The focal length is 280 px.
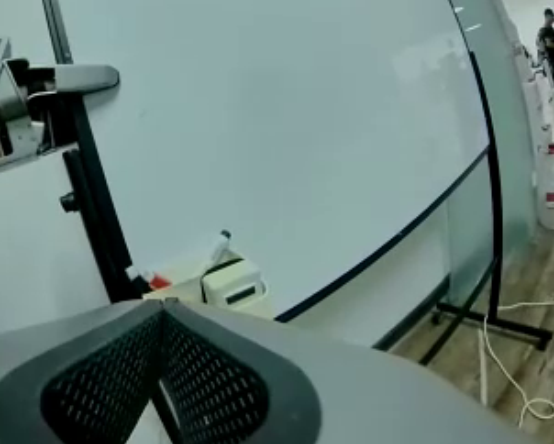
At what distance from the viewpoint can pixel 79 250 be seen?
0.591 metres

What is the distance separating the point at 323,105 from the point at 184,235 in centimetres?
29.6

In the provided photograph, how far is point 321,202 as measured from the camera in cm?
45.3

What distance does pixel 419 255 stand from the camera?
1.296 metres

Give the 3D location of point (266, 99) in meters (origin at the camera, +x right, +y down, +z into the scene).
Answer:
(-0.007, -0.170, 0.376)

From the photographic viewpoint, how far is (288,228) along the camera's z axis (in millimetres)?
424

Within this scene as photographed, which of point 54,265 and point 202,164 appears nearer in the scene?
point 202,164

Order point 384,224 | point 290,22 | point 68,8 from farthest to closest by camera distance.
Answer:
point 384,224 → point 290,22 → point 68,8

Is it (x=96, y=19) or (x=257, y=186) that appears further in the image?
(x=257, y=186)

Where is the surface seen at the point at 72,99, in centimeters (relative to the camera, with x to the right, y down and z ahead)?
(-21.9, -13.2, 22.7)

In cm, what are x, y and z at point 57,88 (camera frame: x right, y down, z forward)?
(-22.0, -13.5, 20.3)

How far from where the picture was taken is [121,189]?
0.926ft

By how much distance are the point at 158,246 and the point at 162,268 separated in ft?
0.094

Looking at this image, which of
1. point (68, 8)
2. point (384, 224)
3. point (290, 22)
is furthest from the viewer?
point (384, 224)

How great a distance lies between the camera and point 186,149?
32.0cm

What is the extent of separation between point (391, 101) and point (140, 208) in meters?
0.504

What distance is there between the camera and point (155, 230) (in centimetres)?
31.3

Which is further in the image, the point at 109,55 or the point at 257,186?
the point at 257,186

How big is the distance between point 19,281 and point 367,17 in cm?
102.1

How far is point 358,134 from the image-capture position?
0.485 m

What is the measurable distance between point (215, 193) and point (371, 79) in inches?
14.72

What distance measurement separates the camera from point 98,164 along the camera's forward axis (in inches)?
10.21

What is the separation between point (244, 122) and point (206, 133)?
0.194 feet
